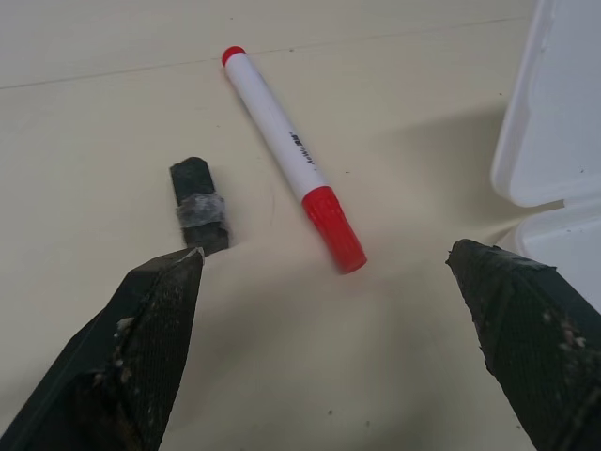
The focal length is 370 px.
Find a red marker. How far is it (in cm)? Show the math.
Location: (312, 190)
Edge pixels: (280, 166), (306, 150)
Size in pixels = sqrt((306 - 280)**2 + (166 - 150)**2) = 31 px
Physical size ~ 1.4 cm
Distance = focal length * physical size / size in pixels = 370 * 1.4 / 31 = 16.7 cm
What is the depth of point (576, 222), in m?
0.159
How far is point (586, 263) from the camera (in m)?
0.150
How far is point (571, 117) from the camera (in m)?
0.131
